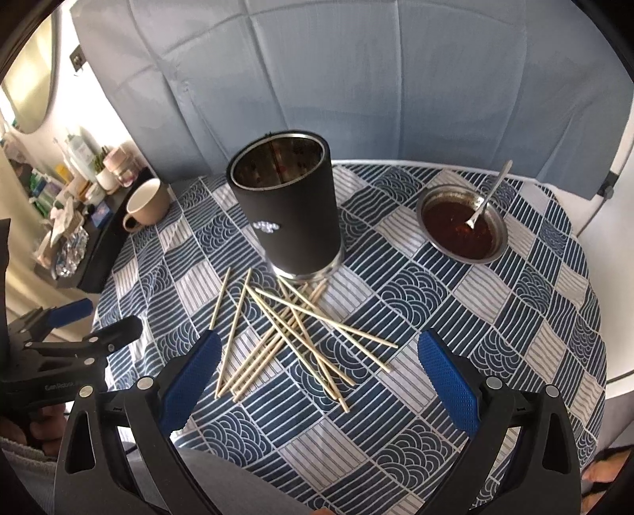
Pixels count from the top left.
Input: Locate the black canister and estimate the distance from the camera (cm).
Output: x=287, y=220, 23 cm
